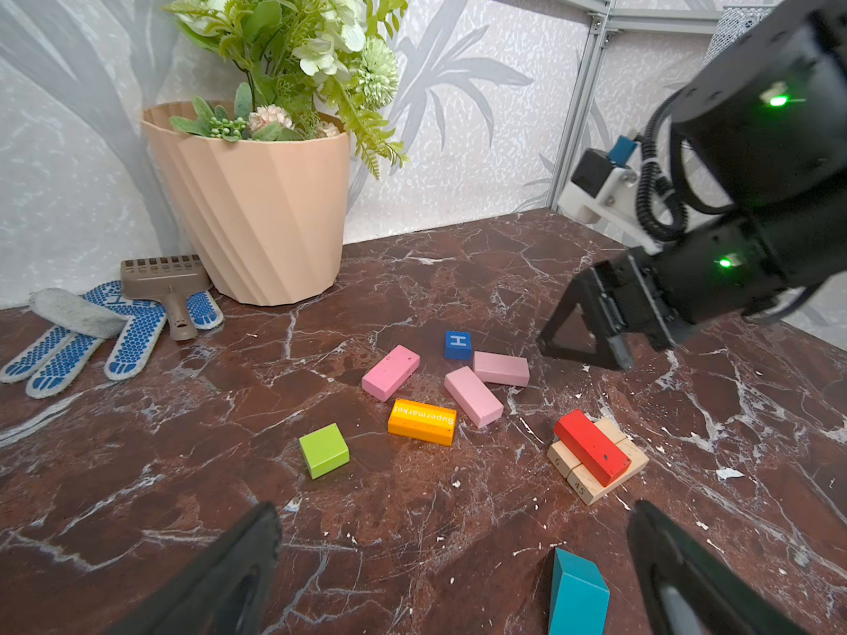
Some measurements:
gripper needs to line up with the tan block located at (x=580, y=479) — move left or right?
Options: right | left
right
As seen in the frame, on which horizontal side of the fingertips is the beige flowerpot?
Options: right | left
left
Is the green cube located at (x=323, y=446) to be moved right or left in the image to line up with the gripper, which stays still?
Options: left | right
right
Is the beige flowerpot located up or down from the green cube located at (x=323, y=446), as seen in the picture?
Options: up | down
up
